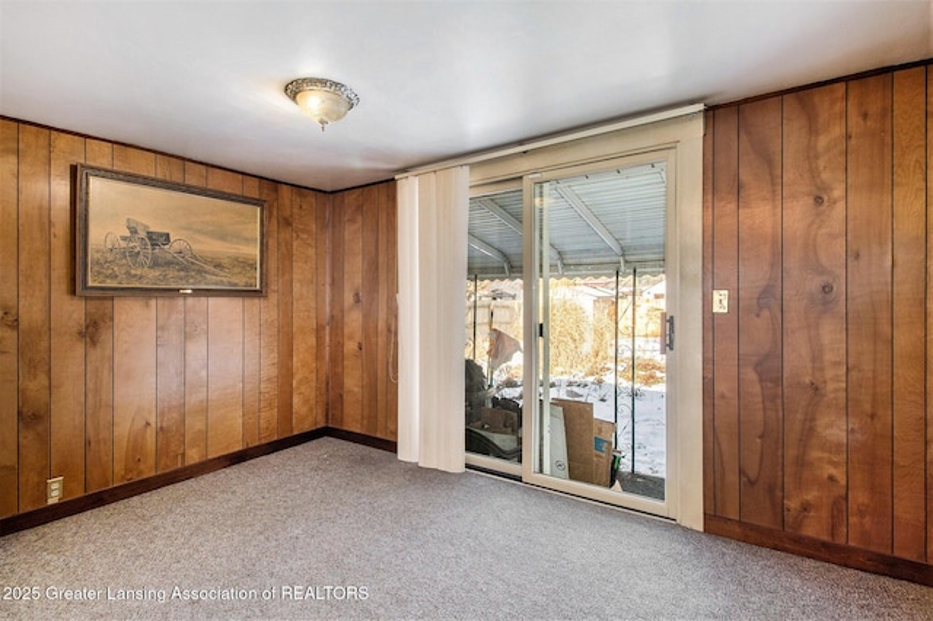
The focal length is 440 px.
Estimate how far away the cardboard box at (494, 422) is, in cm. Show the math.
Edge pixels: (476, 417), (520, 428)
Real size ≈ 34.4 cm
Size in pixels = √((520 − 476)² + (428 − 417)²) = 45 px
Distance = focal length × real size / size in pixels = 440 × 34.4 / 45 = 336.4 cm
